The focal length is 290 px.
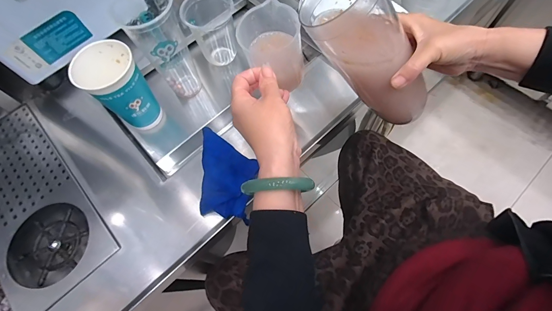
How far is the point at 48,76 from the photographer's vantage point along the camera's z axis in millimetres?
502

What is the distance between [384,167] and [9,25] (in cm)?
64.3

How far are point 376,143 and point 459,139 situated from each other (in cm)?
82.9

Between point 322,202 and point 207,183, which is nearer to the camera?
point 207,183

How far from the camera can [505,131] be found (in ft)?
4.035

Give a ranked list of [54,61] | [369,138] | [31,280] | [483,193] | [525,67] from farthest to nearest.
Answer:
[483,193]
[369,138]
[54,61]
[31,280]
[525,67]

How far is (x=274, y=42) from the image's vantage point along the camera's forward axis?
1.215 ft

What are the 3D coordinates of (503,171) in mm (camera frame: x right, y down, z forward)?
(890, 62, 1134)

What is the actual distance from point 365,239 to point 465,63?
29.6 centimetres

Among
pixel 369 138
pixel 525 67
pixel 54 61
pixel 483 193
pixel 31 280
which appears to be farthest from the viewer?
pixel 483 193

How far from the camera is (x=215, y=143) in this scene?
0.438 m

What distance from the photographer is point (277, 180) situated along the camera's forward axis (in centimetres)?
25.7

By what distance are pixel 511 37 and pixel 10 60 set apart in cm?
67.1

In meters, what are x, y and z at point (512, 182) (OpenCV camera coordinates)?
(0.908, 0.104, 1.109)

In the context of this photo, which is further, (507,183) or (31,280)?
(507,183)

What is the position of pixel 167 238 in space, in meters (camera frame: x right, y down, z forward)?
(-0.337, 0.257, 0.900)

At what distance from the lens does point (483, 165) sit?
115.0 centimetres

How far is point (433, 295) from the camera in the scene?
0.313 metres

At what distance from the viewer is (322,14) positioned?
348mm

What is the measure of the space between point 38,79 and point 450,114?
1.397 metres

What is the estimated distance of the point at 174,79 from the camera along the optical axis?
0.505 m

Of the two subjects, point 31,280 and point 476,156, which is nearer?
point 31,280
